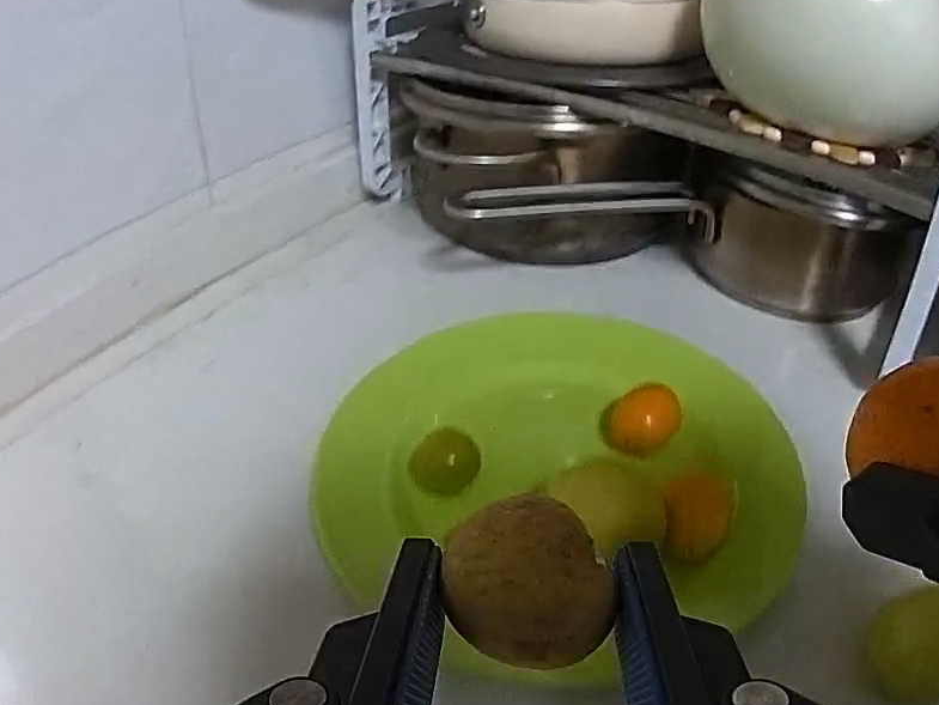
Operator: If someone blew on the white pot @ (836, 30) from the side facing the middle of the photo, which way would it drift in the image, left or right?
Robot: Right
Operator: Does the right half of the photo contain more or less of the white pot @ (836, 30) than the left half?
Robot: More
